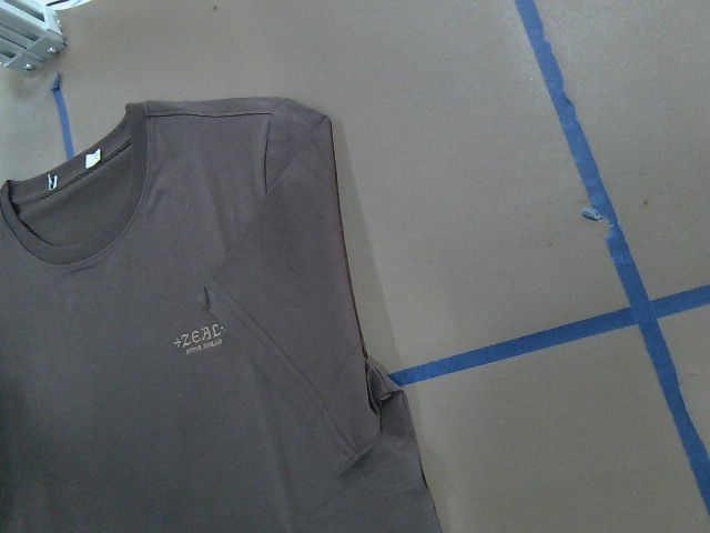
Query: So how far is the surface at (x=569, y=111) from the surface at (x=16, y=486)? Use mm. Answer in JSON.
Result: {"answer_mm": 556}
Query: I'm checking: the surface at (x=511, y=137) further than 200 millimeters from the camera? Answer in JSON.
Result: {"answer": true}
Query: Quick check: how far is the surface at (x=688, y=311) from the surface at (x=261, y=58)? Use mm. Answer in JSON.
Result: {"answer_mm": 337}
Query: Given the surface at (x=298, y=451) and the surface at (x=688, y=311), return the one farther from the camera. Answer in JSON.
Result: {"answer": "surface at (x=298, y=451)"}
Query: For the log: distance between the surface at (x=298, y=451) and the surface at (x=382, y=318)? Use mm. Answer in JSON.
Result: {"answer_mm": 112}
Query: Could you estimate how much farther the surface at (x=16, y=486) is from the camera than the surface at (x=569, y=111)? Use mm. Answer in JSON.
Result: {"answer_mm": 164}
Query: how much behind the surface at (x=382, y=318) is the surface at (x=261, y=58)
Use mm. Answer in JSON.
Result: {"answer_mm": 55}
